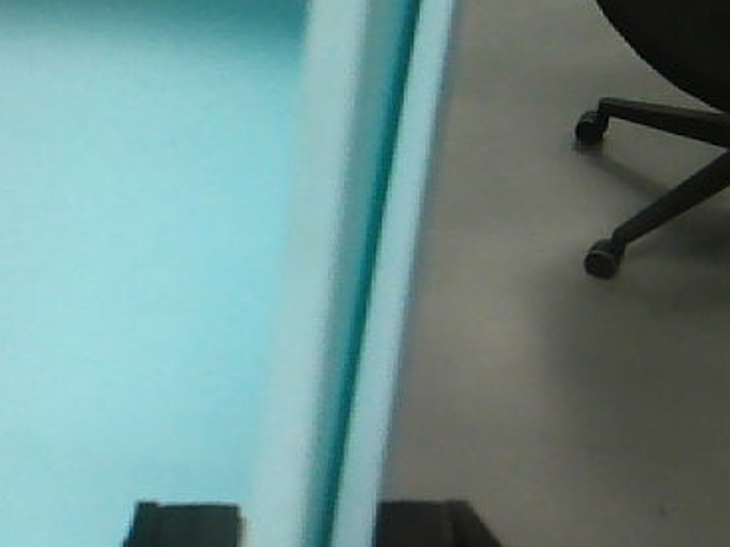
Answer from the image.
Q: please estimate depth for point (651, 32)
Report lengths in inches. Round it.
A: 53 inches
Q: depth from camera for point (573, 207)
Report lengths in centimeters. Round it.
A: 180 centimeters
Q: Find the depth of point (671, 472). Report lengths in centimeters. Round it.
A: 139 centimeters
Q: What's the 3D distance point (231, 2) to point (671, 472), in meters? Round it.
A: 1.29 meters
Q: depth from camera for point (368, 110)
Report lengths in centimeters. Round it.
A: 11 centimeters
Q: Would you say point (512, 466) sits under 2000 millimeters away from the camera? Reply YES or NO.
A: YES
